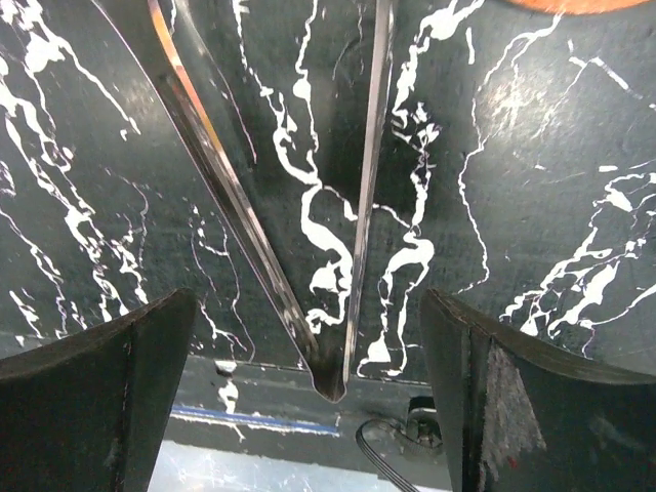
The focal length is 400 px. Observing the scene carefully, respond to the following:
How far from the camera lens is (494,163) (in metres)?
0.164

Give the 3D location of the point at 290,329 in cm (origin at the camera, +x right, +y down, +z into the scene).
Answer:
(-2.3, 4.8, 24.3)

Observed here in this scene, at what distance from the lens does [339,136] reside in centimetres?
16.8

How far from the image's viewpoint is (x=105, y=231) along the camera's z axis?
22.1 centimetres

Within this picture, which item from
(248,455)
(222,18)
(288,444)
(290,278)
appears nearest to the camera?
(222,18)

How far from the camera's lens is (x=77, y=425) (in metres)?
0.076

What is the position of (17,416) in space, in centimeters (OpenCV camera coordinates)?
(-4.8, 2.6, 6.1)

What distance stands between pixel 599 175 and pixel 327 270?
127 mm

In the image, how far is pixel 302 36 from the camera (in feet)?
0.486

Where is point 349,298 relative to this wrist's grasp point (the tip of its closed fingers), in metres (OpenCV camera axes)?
(0.019, 0.010, 0.071)

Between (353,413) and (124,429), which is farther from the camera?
(353,413)

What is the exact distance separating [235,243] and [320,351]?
3.47 inches

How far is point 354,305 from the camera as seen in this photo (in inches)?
8.79

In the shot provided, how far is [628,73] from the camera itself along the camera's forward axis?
138 mm

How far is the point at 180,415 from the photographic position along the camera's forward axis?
322mm

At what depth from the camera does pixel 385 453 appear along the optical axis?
0.993 ft

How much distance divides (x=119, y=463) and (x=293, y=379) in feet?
0.617

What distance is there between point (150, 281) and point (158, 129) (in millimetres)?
98

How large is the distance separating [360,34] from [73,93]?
0.128 m

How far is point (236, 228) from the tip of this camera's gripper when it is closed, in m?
0.073

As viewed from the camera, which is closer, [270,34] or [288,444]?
[270,34]

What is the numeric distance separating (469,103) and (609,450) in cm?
12.8

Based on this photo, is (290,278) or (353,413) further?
(353,413)

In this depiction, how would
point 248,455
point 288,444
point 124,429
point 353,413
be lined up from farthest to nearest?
1. point 248,455
2. point 288,444
3. point 353,413
4. point 124,429

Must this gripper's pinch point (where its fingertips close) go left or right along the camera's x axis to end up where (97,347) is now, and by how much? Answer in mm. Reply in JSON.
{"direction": "left", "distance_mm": 42}

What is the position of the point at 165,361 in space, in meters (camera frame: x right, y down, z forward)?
(-0.049, 0.033, 0.120)

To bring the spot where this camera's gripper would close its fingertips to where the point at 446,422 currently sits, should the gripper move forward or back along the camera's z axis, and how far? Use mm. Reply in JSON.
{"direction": "back", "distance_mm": 30}
